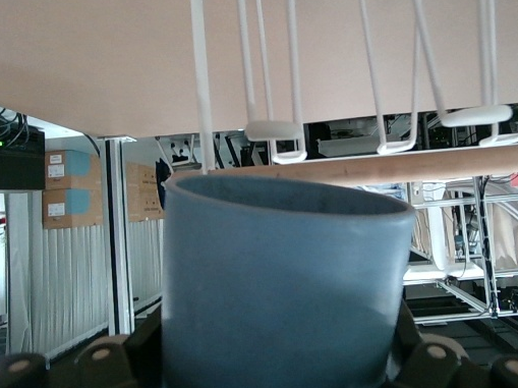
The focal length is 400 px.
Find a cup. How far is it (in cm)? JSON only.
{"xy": [285, 299], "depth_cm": 9.0}
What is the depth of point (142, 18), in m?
0.367
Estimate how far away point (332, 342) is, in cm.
9.5
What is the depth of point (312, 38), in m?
0.442
